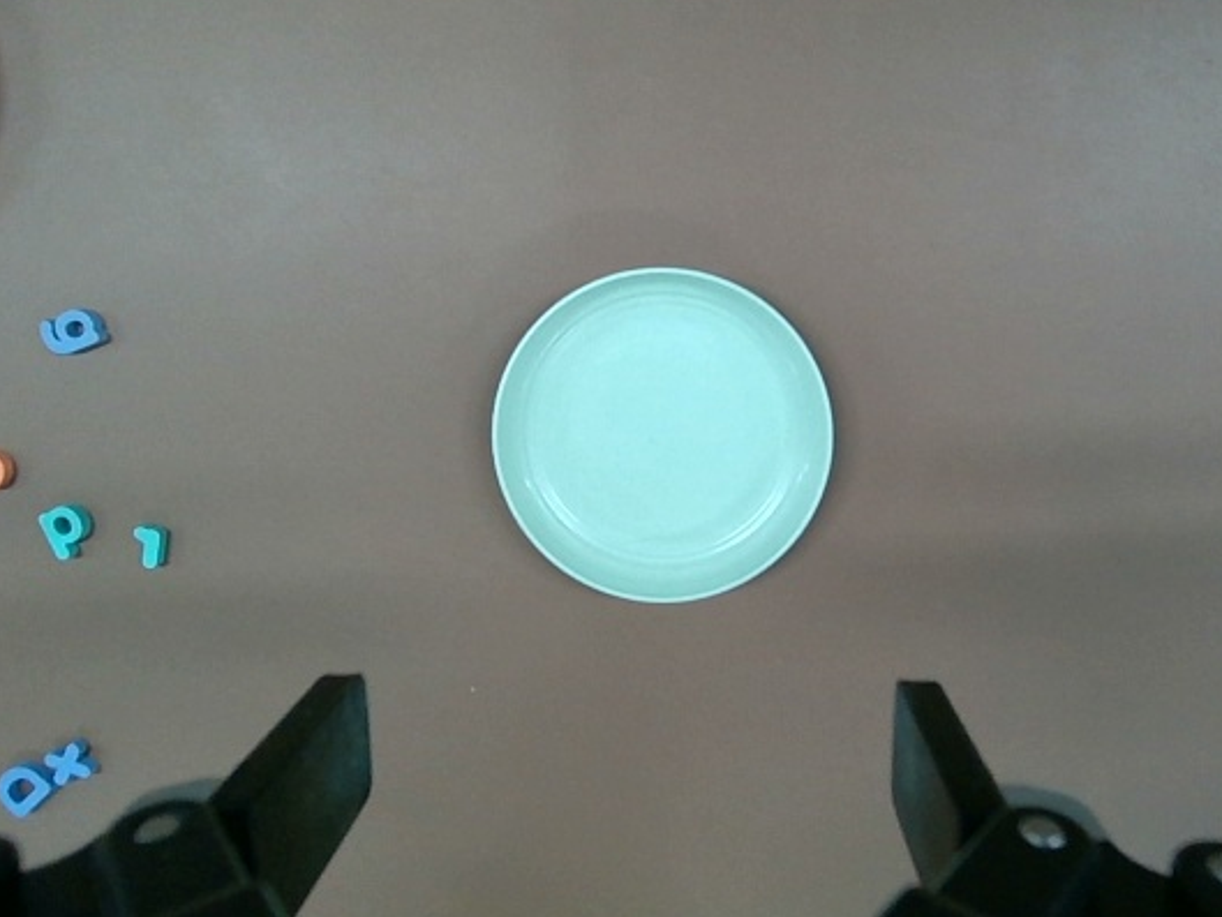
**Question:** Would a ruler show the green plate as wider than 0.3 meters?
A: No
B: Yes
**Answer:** A

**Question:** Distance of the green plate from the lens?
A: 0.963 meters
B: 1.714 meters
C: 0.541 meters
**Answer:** C

